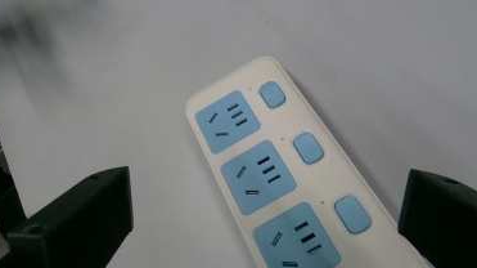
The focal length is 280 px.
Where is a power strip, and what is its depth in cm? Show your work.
Location: (298, 187)
Endpoints: (249, 249), (356, 170)
Apparent size = sqrt((356 - 249)**2 + (249 - 170)**2) = 133 px
Physical size ~ 6.9 cm
Distance from the camera = focal length * physical size / apparent size = 280 * 6.9 / 133 = 14.5 cm
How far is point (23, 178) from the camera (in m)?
0.25
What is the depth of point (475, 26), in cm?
18.3
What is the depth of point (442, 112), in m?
0.17
